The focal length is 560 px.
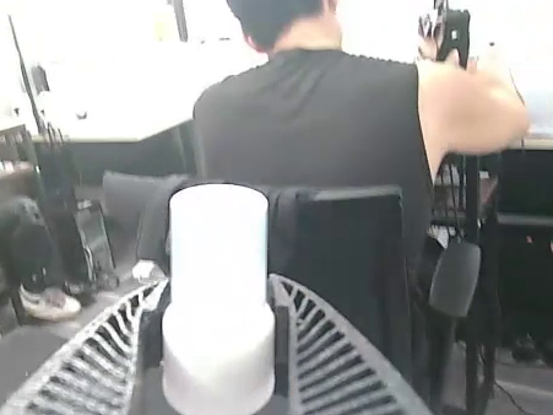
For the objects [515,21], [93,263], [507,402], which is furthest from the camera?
[93,263]

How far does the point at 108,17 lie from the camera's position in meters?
2.750

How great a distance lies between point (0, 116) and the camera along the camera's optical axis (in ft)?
7.411

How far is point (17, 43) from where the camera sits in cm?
234.6

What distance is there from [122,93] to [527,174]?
6.257 feet

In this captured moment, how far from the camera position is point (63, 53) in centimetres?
289.3

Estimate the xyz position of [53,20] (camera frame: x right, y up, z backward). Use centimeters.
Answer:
(-118.6, 99.4, -288.1)

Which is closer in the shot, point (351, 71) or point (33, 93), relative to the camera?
point (351, 71)

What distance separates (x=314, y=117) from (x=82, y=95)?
2273mm

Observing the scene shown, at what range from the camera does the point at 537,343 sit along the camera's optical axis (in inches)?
66.84

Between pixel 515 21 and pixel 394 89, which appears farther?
pixel 515 21

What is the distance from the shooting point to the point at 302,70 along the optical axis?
83.0 centimetres

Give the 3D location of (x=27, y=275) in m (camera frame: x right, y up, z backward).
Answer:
(-0.955, -0.262, -2.099)

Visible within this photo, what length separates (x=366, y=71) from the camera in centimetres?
81.4

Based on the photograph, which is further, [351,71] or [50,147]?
[50,147]

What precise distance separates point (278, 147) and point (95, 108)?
6.796 feet

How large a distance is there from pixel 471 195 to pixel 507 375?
2.101 ft

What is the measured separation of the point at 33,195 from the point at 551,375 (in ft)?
6.263

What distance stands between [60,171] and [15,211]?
33.3 centimetres

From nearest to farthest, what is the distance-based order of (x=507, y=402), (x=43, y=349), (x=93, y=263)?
(x=43, y=349)
(x=507, y=402)
(x=93, y=263)

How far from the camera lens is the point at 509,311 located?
5.586 ft

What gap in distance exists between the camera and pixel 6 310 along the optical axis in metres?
2.149

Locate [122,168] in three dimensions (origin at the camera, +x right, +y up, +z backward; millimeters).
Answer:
(-653, 163, -2314)
